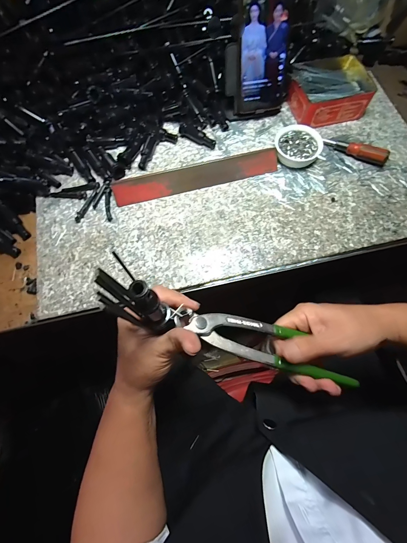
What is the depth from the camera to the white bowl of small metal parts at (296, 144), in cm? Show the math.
Edges: (274, 146), (323, 146)
Real size across the view ≈ 7.9 cm
Size in the image = 323 − 274 = 49 px
Focal length ≈ 270 px
Depth = focal length × real size / size in the image = 270 × 7.9 / 49 = 43.5 cm
